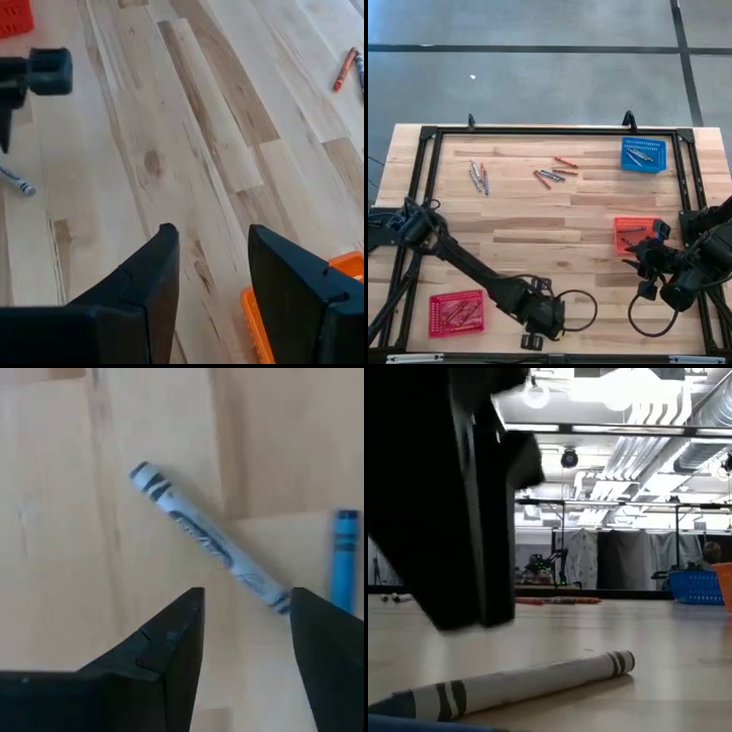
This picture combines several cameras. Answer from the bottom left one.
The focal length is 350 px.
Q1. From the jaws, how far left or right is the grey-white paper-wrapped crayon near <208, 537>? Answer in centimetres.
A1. left by 1.4 centimetres

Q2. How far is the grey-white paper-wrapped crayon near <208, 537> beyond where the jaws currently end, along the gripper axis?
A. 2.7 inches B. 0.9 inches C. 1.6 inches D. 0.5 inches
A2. B

